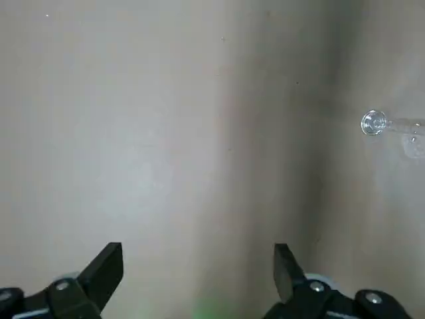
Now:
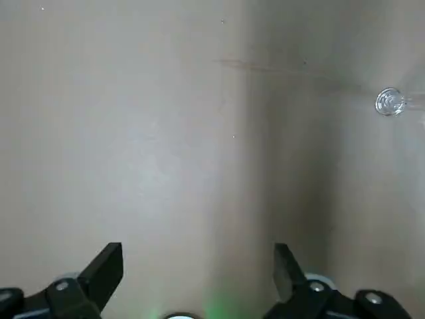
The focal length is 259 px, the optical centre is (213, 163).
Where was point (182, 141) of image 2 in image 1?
[177, 150]
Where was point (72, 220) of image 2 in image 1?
[61, 225]
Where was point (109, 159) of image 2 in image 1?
[103, 165]
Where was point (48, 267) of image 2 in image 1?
[31, 272]
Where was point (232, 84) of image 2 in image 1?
[228, 97]
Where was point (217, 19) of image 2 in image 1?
[216, 36]
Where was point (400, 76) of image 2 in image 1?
[383, 99]
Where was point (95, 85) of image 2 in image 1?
[94, 91]
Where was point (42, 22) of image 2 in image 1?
[45, 27]
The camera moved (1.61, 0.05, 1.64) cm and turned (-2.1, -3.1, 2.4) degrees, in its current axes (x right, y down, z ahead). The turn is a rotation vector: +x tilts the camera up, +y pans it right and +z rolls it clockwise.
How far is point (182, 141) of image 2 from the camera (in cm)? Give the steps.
In image 1: (177, 150)
Lens distortion: small
Corrected for the turn = (177, 150) rotated by (2.1, 3.1, -2.4) degrees = (190, 142)
Parallax in x = 190 - 182 = 8 px, too small to triangulate
Estimated depth ≈ 57.6 cm
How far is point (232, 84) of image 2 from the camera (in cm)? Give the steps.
In image 1: (228, 97)
Lens distortion: small
Corrected for the turn = (228, 97) rotated by (2.1, 3.1, -2.4) degrees = (239, 86)
Parallax in x = 239 - 232 = 7 px, too small to triangulate
Estimated depth ≈ 54.8 cm
